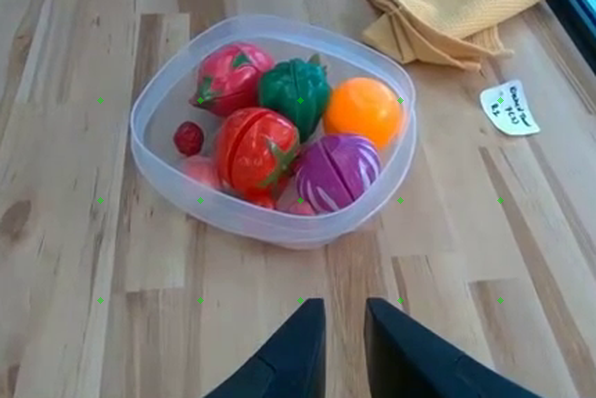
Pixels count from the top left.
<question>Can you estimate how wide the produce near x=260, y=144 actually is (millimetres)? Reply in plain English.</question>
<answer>Around 47 mm across.</answer>
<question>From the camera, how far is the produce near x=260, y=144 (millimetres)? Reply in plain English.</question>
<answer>271 mm from the camera.</answer>
